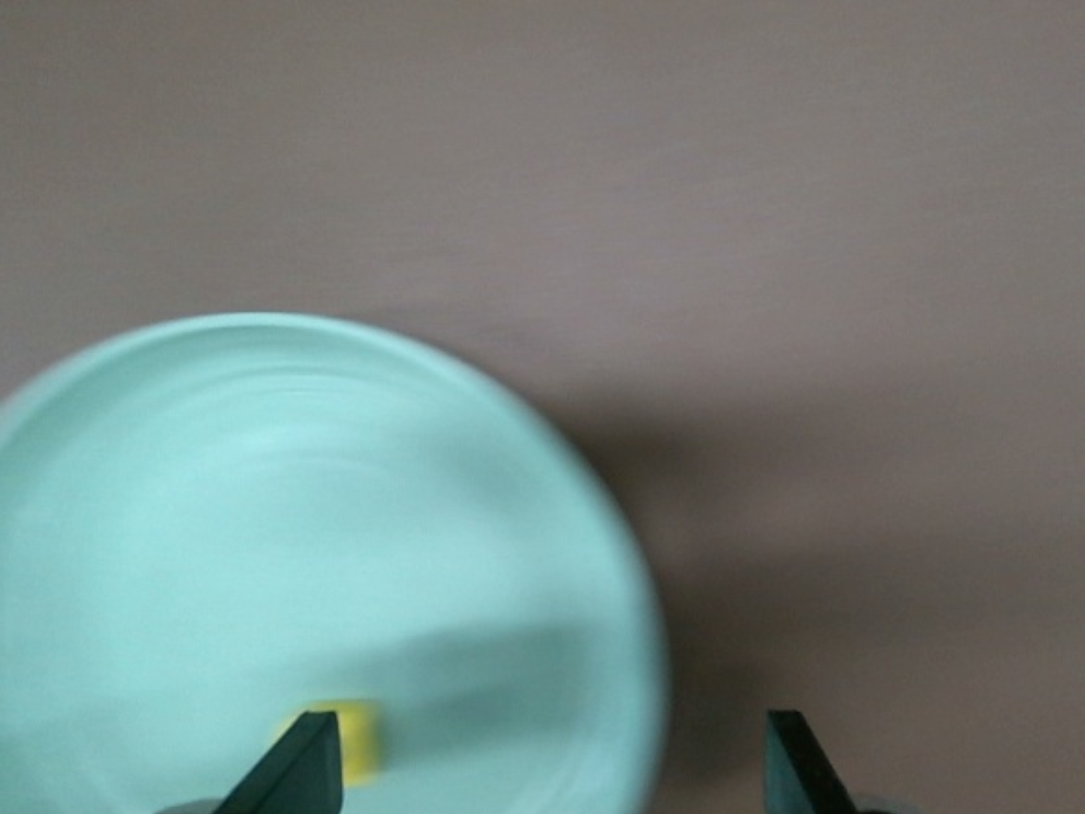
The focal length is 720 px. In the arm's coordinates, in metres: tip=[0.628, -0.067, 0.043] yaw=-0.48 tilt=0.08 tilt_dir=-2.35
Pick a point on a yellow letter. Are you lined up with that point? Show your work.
Yellow letter: at (357, 736)
Going straight down, the gripper lands at: (566, 657)
Error right in the image ~ -0.061 m
Error up in the image ~ -0.025 m
Image right, in the arm's axes = (cos(yaw), sin(yaw)) = (cos(-0.48), sin(-0.48)) = (0.887, -0.462)
Image up, in the arm's axes = (-sin(yaw), cos(yaw)) = (0.462, 0.887)
Move = error right * image right + error up * image up = -0.061 * (0.887, -0.462) + (-0.025) * (0.462, 0.887) = (-0.066, 0.006) m
Target = tip + move = (0.628, -0.067) + (-0.066, 0.006) = (0.562, -0.061) m
Length of the move = sqrt((-0.066)**2 + 0.006**2) = 0.066 m
Lined up (within 0.02 m)? 0.066 >= 0.02, so no
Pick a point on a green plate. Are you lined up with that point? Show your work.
Green plate: at (279, 523)
Going straight down, the gripper lands at: (566, 657)
Error right in the image ~ -0.079 m
Error up in the image ~ 0.038 m
Image right, in the arm's axes = (cos(yaw), sin(yaw)) = (cos(-0.48), sin(-0.48)) = (0.887, -0.462)
Image up, in the arm's axes = (-sin(yaw), cos(yaw)) = (0.462, 0.887)
Move = error right * image right + error up * image up = -0.079 * (0.887, -0.462) + 0.038 * (0.462, 0.887) = (-0.053, 0.070) m
Target = tip + move = (0.628, -0.067) + (-0.053, 0.070) = (0.575, 0.003) m
Length of the move = sqrt((-0.053)**2 + 0.070**2) = 0.088 m
Lined up (within 0.02 m)? 0.088 >= 0.02, so no
